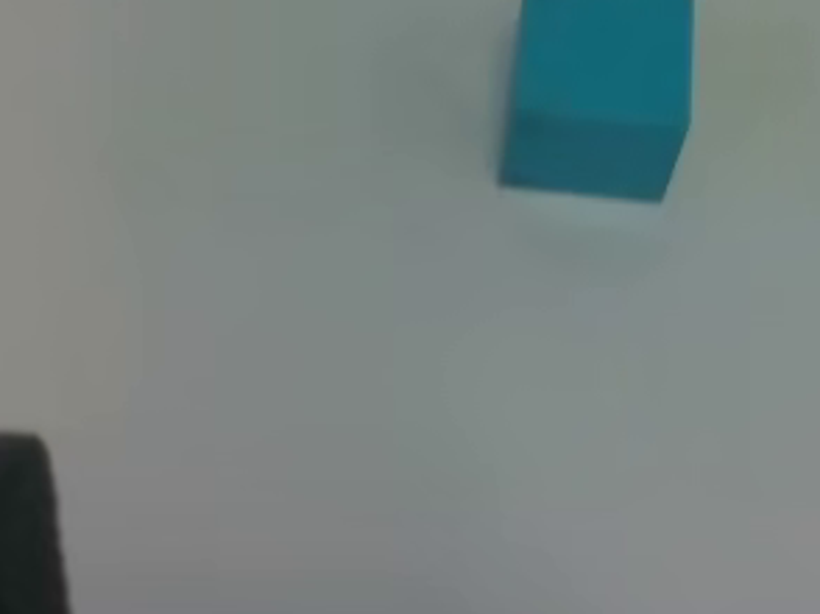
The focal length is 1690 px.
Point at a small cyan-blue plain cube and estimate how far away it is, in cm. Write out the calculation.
Position in the image: (606, 43)
Edges: (514, 74), (691, 96)
Span in the image = √((691 − 514)² + (96 − 74)²) = 178 px
Actual span ≈ 3.7 cm
Depth = focal length × actual span ÷ span in the image = 1690 × 3.7 ÷ 178 = 35.1 cm
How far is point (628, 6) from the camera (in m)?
0.35
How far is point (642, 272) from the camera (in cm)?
37.0
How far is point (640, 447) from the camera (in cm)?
34.9
